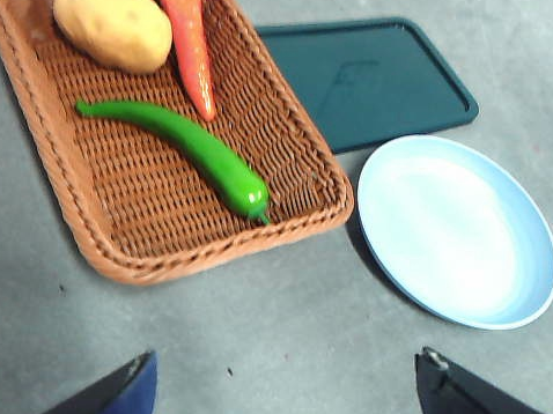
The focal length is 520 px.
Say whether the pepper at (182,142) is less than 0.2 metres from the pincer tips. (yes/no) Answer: No.
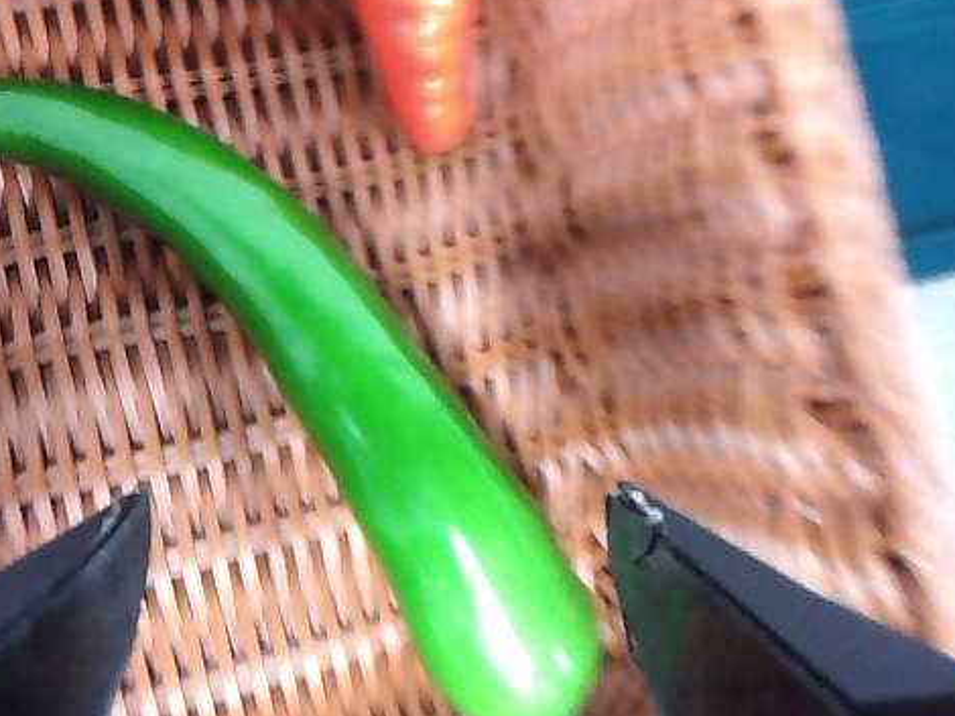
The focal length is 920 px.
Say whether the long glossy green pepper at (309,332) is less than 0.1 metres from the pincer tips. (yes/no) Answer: Yes.
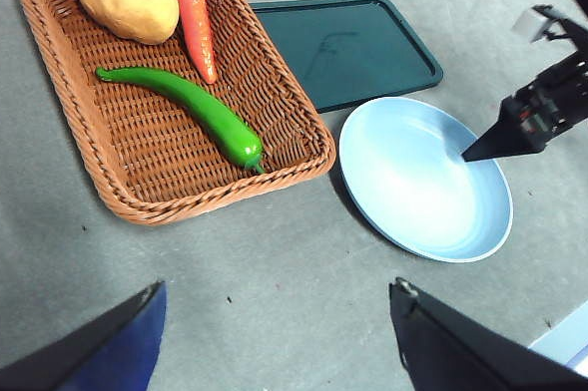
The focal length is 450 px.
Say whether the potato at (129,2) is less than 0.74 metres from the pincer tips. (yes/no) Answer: Yes.
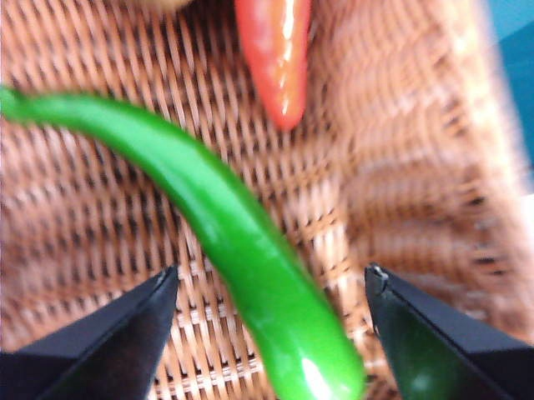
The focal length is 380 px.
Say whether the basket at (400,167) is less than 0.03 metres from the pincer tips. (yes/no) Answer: No.
